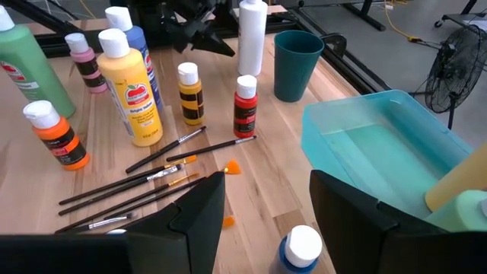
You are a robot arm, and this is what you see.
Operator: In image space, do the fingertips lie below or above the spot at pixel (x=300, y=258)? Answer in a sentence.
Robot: The fingertips appear above the spot at pixel (x=300, y=258) in the frame.
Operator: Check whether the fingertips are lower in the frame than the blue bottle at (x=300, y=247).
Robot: No.
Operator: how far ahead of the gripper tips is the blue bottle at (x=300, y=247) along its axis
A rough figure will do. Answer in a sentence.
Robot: Moving straight along its axis, the tool tip reaches the level of the blue bottle at (x=300, y=247) after 50 mm.
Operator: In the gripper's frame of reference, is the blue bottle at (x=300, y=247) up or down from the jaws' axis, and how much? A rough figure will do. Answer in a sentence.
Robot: According to the wrist camera, the blue bottle at (x=300, y=247) sits relative to the claw's center line at 89 mm down.
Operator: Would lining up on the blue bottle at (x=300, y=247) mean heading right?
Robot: Yes.
